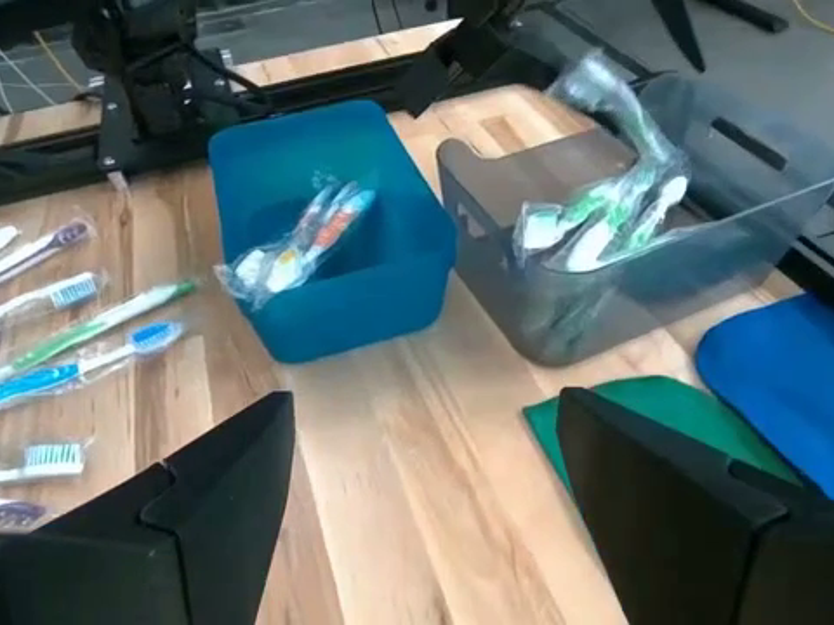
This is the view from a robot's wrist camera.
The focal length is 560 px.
The lateral move that lines the hand up with the teal bin @ <329, 207> is 5 cm left.
Along the tool axis, the teal bin @ <329, 207> sits beyond the tool tip by 30 cm.
